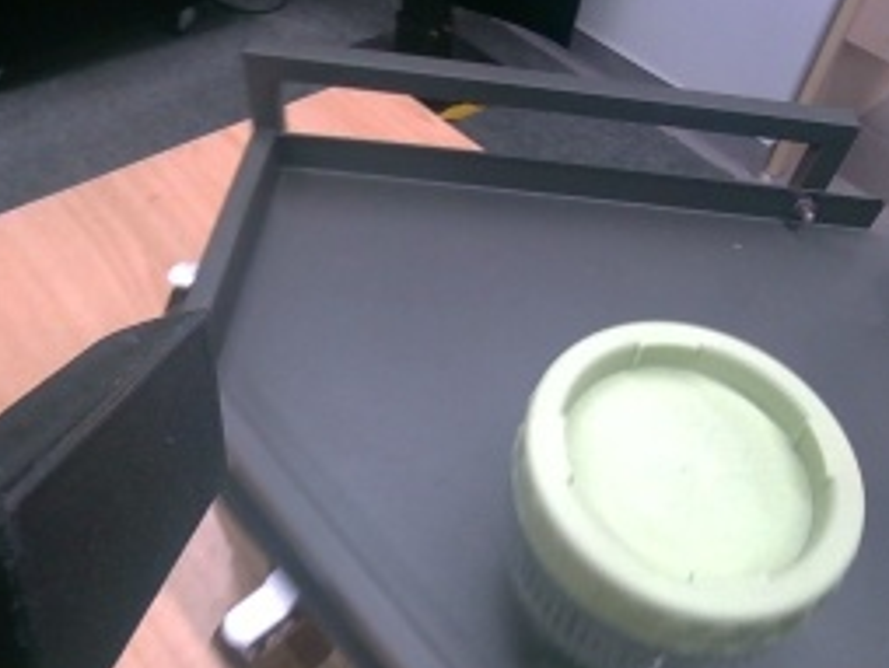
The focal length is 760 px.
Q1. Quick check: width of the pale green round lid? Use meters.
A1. around 0.074 metres

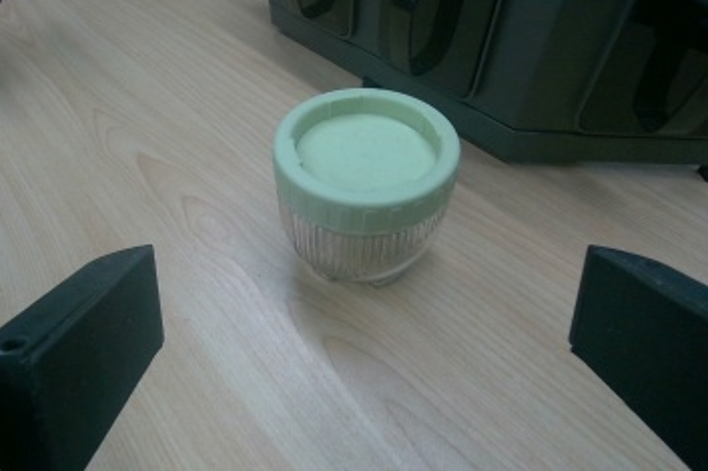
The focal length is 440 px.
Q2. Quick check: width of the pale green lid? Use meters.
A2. around 0.073 metres

